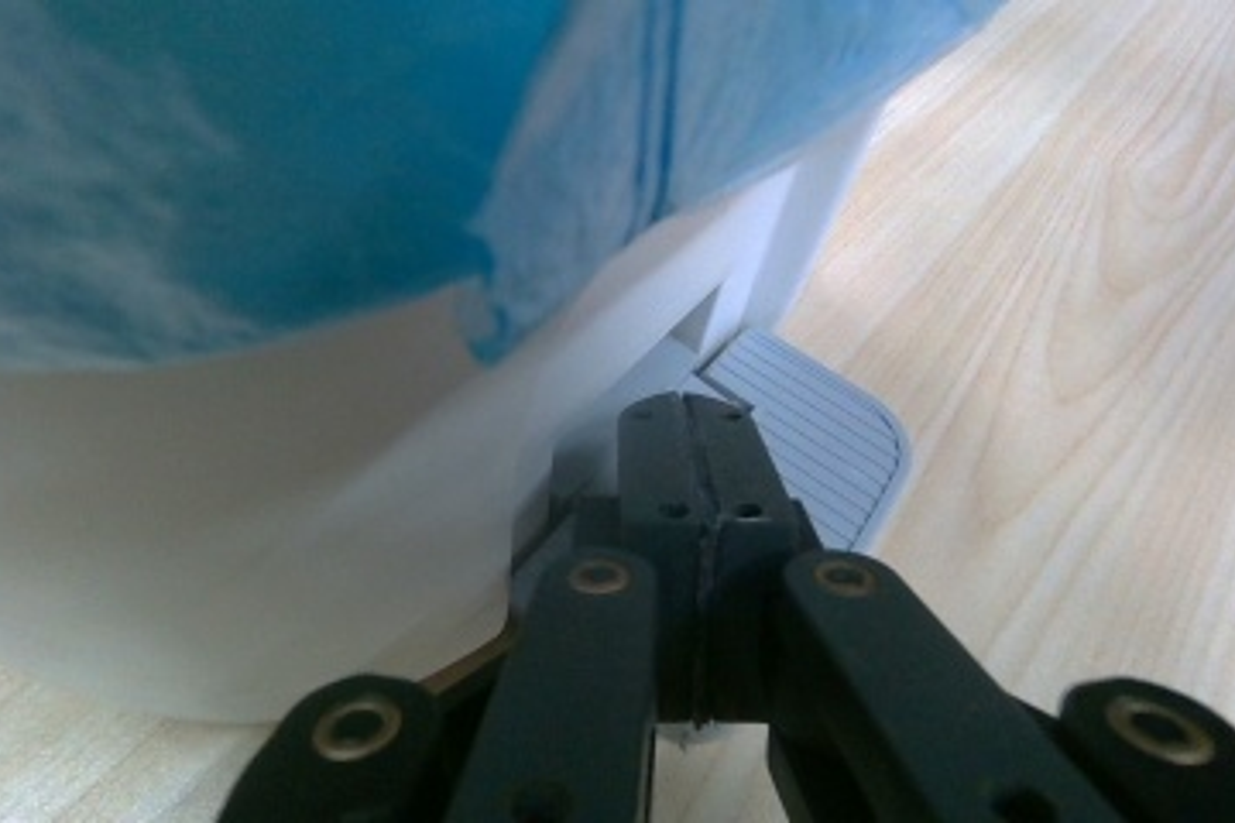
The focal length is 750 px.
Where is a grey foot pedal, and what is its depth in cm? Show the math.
Position in the image: (835, 440)
Edges: (749, 333), (887, 517)
Size in pixels = sqrt((887 - 749)^2 + (517 - 333)^2) = 230 px
True size ≈ 4.3 cm
Distance = focal length * true size / size in pixels = 750 * 4.3 / 230 = 14.0 cm
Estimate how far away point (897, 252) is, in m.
0.179
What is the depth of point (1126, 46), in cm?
26.0
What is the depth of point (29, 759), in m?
0.098
